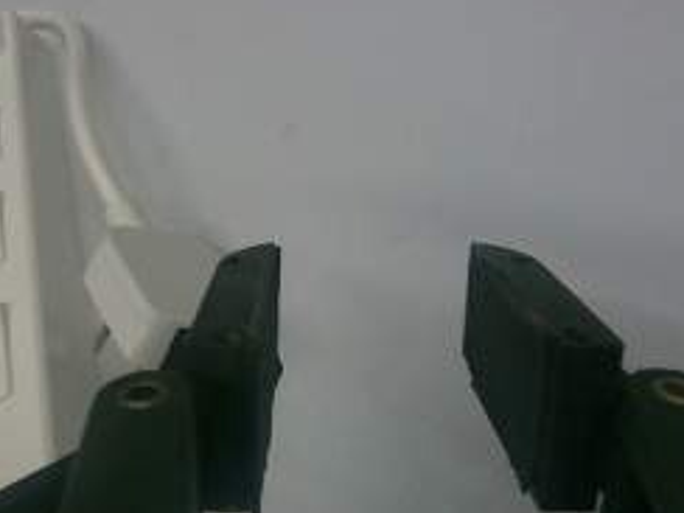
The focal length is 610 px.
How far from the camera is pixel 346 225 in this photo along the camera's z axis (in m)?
0.176

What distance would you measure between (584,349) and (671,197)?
0.328 feet

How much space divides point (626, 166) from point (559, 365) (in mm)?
106

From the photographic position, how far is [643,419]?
0.067 m

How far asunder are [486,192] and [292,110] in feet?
0.242

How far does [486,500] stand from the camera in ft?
0.432

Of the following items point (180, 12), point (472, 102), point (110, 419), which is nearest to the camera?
point (110, 419)

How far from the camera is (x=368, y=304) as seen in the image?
162 millimetres

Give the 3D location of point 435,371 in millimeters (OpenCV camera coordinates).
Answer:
(23, 28, 149)

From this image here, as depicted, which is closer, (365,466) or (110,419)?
(110,419)

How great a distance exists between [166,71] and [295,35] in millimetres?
54

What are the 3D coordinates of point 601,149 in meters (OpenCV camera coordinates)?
(0.069, -0.029, 0.165)

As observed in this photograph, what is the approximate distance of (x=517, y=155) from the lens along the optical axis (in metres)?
0.172

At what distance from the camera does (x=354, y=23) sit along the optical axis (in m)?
0.218

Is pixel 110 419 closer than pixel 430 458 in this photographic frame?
Yes

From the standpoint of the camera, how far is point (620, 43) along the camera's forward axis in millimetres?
181

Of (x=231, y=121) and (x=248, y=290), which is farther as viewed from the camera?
(x=231, y=121)

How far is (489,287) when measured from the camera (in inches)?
3.69

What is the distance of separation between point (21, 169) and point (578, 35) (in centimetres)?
18.0

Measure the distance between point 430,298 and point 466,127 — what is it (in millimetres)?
56

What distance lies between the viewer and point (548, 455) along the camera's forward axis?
0.252 feet

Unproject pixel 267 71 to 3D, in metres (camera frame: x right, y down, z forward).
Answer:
(-0.027, -0.067, 0.219)

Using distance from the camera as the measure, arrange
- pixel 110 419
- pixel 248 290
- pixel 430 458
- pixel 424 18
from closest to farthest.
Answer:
pixel 110 419 < pixel 248 290 < pixel 430 458 < pixel 424 18
